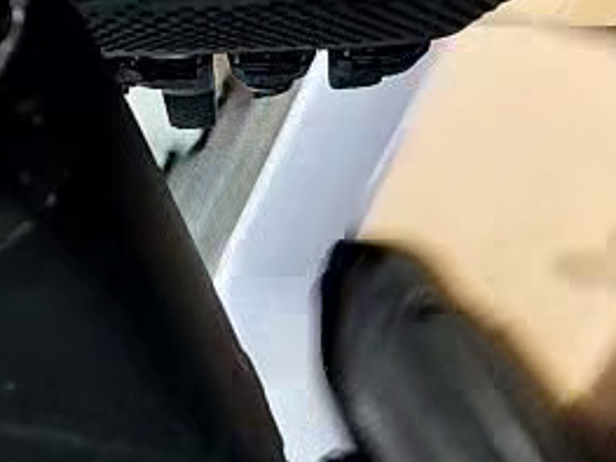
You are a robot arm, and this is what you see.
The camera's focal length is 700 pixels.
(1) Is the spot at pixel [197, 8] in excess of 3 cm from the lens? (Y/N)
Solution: Y
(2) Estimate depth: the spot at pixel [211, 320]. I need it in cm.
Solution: 6.9 cm, roughly.
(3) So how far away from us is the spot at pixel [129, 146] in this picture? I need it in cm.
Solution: Around 6.1 cm.
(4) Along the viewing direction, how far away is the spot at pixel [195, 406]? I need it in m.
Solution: 0.065 m or so.
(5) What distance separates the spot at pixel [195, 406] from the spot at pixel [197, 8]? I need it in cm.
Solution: approx 3.8 cm
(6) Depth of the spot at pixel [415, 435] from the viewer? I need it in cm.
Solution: That's 39.1 cm.
